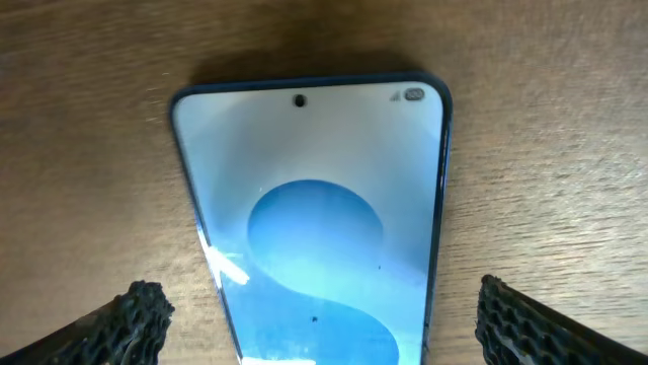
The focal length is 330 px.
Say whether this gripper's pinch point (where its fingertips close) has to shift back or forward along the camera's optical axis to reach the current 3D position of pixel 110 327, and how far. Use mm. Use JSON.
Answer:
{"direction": "back", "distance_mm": 24}

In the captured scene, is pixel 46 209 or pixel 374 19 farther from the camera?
pixel 46 209

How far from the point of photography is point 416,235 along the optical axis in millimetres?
99

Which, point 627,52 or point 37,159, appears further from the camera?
point 37,159

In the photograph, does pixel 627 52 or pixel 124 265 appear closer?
pixel 627 52

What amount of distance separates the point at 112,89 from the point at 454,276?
12.4 cm

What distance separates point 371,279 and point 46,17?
120 mm

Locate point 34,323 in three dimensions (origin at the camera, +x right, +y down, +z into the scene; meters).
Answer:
(-0.133, 0.065, 0.150)

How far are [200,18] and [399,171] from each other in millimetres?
66

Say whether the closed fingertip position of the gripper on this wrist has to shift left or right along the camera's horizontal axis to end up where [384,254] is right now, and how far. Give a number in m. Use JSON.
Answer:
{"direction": "right", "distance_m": 0.020}

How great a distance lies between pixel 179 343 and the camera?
0.477 ft

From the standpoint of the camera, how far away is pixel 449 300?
0.12 metres

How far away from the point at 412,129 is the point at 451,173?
0.02m

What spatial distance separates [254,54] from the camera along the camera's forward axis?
87 millimetres

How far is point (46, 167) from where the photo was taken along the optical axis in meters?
0.11

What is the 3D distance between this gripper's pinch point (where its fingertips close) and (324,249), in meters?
0.01

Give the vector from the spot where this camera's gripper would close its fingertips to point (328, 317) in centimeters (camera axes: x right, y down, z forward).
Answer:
(0.2, 1.5, 2.3)

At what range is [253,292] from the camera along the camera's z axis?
4.61 inches

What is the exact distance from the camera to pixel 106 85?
0.313 feet

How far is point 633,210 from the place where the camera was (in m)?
0.10

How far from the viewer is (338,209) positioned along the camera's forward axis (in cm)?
9.7

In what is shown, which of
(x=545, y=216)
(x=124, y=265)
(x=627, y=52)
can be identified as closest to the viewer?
(x=627, y=52)

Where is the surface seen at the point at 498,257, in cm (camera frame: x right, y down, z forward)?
(5.8, 2.4, 10.8)

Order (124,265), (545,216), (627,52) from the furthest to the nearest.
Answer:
(124,265)
(545,216)
(627,52)

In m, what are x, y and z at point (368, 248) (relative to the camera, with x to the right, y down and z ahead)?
(0.014, 0.020, 0.103)

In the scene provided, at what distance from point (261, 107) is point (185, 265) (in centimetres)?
7.2

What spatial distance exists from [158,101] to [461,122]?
8.7 cm
